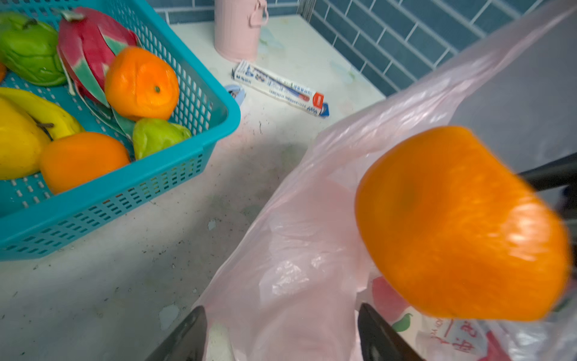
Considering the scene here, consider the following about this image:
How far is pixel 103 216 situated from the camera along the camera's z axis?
0.206m

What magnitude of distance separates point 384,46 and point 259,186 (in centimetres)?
53.9

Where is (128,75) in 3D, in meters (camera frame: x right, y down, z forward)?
(-0.161, -0.120, 0.213)

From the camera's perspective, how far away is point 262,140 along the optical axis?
34.8 centimetres

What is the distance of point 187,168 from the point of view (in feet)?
0.776

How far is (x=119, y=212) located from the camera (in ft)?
0.728

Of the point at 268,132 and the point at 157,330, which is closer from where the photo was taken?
the point at 157,330

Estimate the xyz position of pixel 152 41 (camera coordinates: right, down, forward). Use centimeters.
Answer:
(-16.3, -18.6, 25.8)

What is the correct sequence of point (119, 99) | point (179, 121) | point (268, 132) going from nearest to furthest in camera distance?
point (119, 99)
point (179, 121)
point (268, 132)

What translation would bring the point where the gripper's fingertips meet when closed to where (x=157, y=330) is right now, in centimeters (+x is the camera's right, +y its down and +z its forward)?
(-12.2, 7.3, 10.7)

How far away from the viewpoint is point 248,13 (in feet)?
1.181

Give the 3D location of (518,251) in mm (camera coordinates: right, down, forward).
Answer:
(71, 15, 61)

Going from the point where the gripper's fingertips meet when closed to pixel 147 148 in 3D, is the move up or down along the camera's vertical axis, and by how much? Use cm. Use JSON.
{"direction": "up", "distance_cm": 9.9}

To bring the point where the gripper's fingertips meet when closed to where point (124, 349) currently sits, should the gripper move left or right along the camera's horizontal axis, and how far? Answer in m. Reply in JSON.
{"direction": "left", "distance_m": 0.146}

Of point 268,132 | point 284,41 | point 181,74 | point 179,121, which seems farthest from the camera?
point 284,41

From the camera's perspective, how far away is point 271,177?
0.319 m

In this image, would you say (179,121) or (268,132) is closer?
(179,121)

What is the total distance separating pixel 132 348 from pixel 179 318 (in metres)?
0.043

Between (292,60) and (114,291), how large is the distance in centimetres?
52.6

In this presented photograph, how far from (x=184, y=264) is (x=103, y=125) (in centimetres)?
21.8

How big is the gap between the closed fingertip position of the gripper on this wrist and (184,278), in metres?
0.175

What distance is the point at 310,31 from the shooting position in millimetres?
585

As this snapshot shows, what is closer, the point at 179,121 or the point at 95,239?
the point at 95,239

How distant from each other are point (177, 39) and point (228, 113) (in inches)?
4.58

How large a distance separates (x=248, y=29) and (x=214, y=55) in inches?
3.37

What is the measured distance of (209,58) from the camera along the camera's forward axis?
40.5 centimetres

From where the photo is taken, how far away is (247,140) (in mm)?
339
